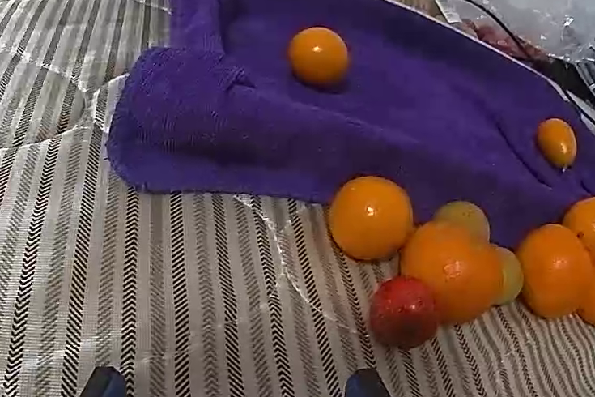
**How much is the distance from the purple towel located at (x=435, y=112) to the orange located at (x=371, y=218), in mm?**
Approx. 169 millimetres.

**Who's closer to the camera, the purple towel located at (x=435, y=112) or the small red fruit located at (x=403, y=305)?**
The small red fruit.

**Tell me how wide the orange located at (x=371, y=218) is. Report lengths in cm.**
Approx. 3.2 centimetres.

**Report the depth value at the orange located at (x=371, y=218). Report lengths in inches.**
Approx. 6.8 inches.

